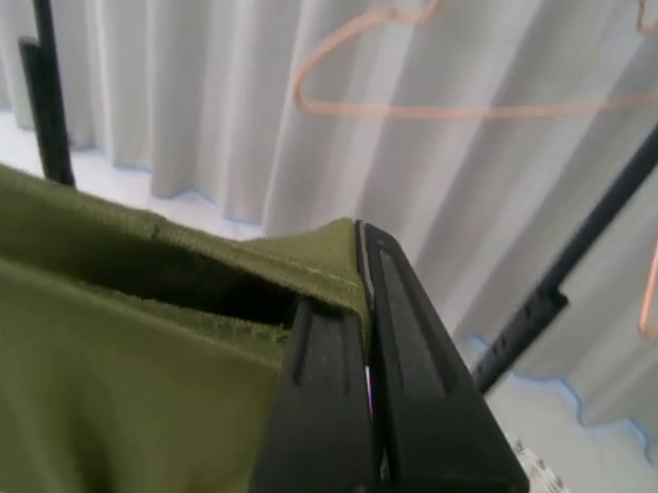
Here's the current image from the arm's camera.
When point (24, 152) and point (304, 24) are compared by distance to the camera, the closer is point (304, 24).
The camera sees point (304, 199) at a depth of one hundred forty centimetres.
Along the camera's viewing axis, point (463, 244) is one hundred twenty-five centimetres out.
Point (528, 369) lies at roughly one hundred thirty-seven centimetres from the camera.
The depth of point (157, 48) is one hundred twenty-nine centimetres.
Going straight from point (24, 152) to point (297, 185) covers ninety-four centimetres.
